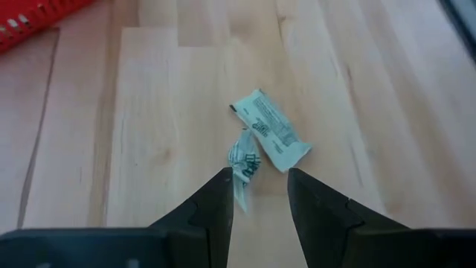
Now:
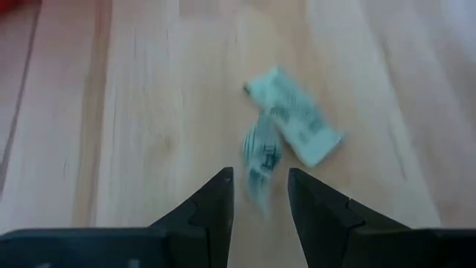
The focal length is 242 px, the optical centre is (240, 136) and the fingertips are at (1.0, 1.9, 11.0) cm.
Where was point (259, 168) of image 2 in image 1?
[241, 173]
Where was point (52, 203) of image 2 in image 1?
[70, 206]
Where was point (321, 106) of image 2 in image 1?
[294, 122]
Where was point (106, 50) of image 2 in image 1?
[116, 73]
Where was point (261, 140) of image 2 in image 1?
[243, 149]
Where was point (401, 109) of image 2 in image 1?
[360, 126]
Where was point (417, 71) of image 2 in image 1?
[375, 95]
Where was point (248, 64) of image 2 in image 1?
[235, 86]
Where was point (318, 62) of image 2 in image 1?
[293, 85]
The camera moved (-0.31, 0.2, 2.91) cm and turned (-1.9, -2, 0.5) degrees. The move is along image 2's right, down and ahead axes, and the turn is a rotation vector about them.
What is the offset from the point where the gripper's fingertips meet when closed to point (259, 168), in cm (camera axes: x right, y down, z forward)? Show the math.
Same point in image 1: (241, 173)
Lens distortion: small
Corrected for the turn = (241, 173) rotated by (1.9, 2, -0.5) degrees = (250, 165)
Parallax in x = 250 - 259 = -9 px, too small to triangulate
Depth by eye ≈ 12.3 cm
Right of the camera = (x - centre x) · depth / focal length = (259 - 240) · 12.3 / 242 = 1.0 cm
Down from the camera = (y - centre y) · depth / focal length = (168 - 136) · 12.3 / 242 = 1.6 cm
Offset = (right, down, depth) - fingertips = (1.0, 1.6, 12.3) - (1.0, 1.9, 11.0) = (0.0, -0.3, 1.3) cm
Would the fingertips close on that exact spot? maybe
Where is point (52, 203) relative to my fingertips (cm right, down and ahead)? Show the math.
Same point in image 1: (70, 206)
Lens distortion: small
Corrected for the turn = (70, 206) rotated by (1.9, 2, -0.5) degrees = (84, 197)
Parallax in x = 84 - 52 = 32 px
Pixels from centre = 84 - 240 = -156 px
Depth = (focal length · move right - pixels from centre · move ahead) / parallax = (242 · (-0.31) - (-156) · 2.91) / 32 = (-75.02 - (-453.96)) / 32 = 378.94 / 32 = 11.8 cm
Right of the camera = (x - centre x) · depth / focal length = (52 - 240) · 11.8 / 242 = -9.2 cm
Down from the camera = (y - centre y) · depth / focal length = (203 - 136) · 11.8 / 242 = 3.3 cm
Offset = (right, down, depth) - fingertips = (-9.2, 3.3, 11.8) - (1.0, 1.9, 11.0) = (-10.2, 1.4, 0.8) cm
Would the fingertips close on that exact spot? no
